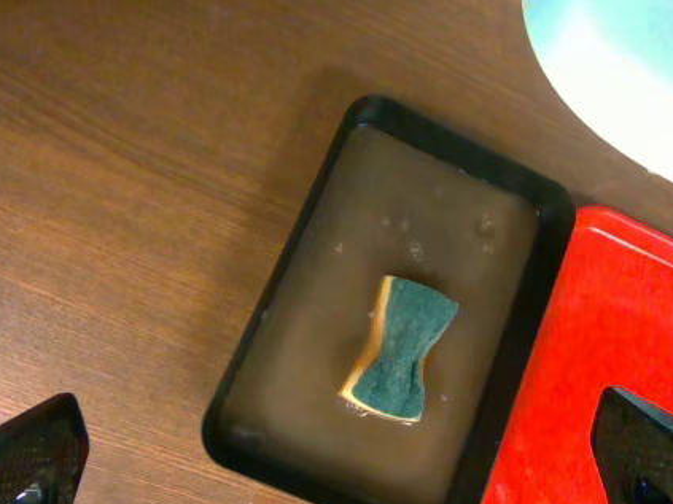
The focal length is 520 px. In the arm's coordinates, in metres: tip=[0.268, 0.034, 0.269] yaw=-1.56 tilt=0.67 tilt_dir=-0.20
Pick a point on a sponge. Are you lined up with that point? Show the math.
Sponge: pixel (414, 312)
Where the gripper would land if lowered straight down: (274, 361)
Gap right in the picture ≈ 0.096 m
Gap up in the picture ≈ 0.035 m
Picture right, in the arm's axes = (cos(yaw), sin(yaw)) = (cos(-1.56), sin(-1.56)) = (0.011, -1.000)
Picture up, in the arm's axes = (-sin(yaw), cos(yaw)) = (1.000, 0.011)
Move = gap right × picture right + gap up × picture up = 0.096 × (0.011, -1.000) + 0.035 × (1.000, 0.011) = (0.036, -0.096) m
Target = tip + move = (0.268, 0.034) + (0.036, -0.096) = (0.304, -0.062) m
Distance to move = √(0.036² + (-0.096)²) = 0.103 m
Lined up (within 0.02 m)? 0.103 ≥ 0.02, so no
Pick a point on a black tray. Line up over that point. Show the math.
Black tray: pixel (379, 113)
Where the gripper would land if lowered straight down: (274, 361)
Gap right in the picture ≈ 0.072 m
Gap up in the picture ≈ 0.185 m
Picture right, in the arm's axes = (cos(yaw), sin(yaw)) = (cos(-1.56), sin(-1.56)) = (0.011, -1.000)
Picture up, in the arm's axes = (-sin(yaw), cos(yaw)) = (1.000, 0.011)
Move = gap right × picture right + gap up × picture up = 0.072 × (0.011, -1.000) + 0.185 × (1.000, 0.011) = (0.186, -0.070) m
Target = tip + move = (0.268, 0.034) + (0.186, -0.070) = (0.454, -0.036) m
Distance to move = √(0.186² + (-0.070)²) = 0.199 m
Lined up to begin with (within 0.02 m)? 0.199 ≥ 0.02, so no
